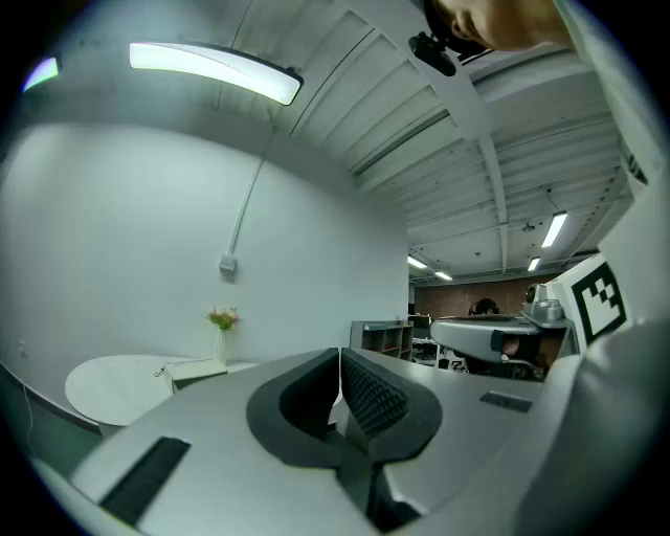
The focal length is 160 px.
depth of the spot at (311, 287) (centimeters): 114
more distant of the spot at (276, 182) / the spot at (419, 290): spot at (419, 290)
the spot at (276, 182) / the spot at (325, 294) distance (centimeters): 93
the spot at (484, 255) vs the spot at (325, 294) depth delta (centimeters): 193
the spot at (342, 165) range from camera (centimeters): 150
the spot at (329, 366) depth estimate (centimeters): 9
the spot at (484, 255) ↔ the spot at (329, 366) distance (centimeters): 481
